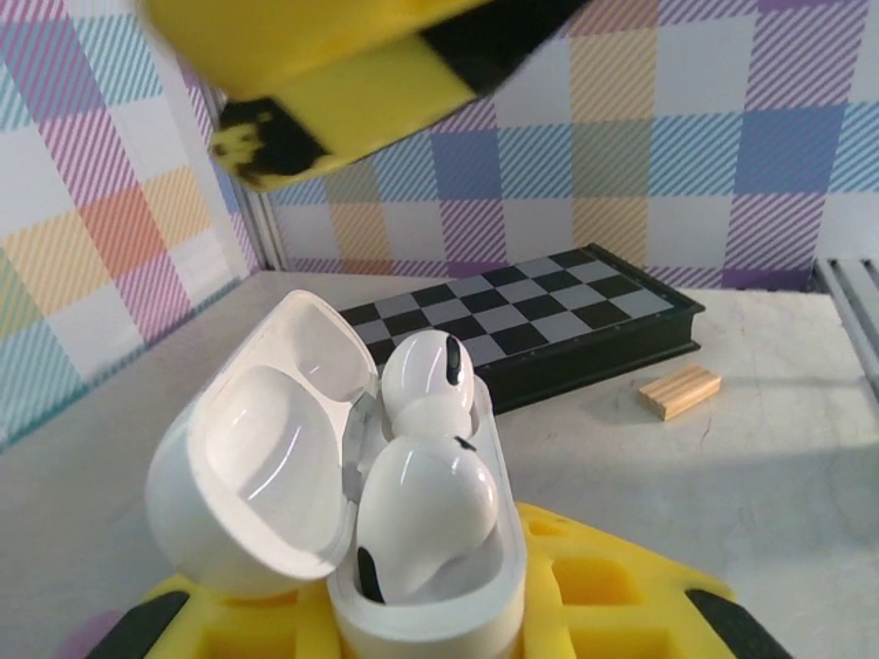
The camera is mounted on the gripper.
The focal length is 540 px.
(1) the earbud at [429, 501], width
Give it in cm. Format: JSON
Solution: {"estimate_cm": 1.5}
(2) What is the Euclidean distance between the chessboard at [556, 323] and the white charging case at [261, 467] in cm? Format: JSON
Solution: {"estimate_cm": 43.6}
(3) Of the two, the earbud at [429, 501] and the chessboard at [556, 323], which one is farther back? Format: JSON
Solution: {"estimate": "chessboard"}
